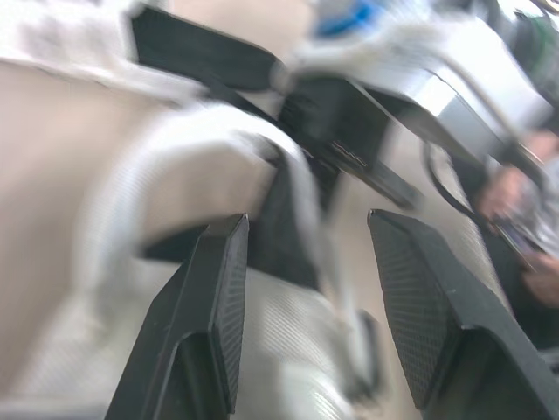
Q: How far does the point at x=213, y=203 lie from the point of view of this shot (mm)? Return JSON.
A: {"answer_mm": 187}
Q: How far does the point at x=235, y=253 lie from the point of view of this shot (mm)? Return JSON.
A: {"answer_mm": 83}
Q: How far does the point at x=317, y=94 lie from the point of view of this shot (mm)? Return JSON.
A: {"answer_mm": 143}
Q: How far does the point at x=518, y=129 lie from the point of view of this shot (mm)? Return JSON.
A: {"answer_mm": 109}
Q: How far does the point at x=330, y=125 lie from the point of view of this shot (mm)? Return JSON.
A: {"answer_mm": 141}
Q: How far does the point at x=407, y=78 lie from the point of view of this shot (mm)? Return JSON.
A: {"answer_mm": 107}
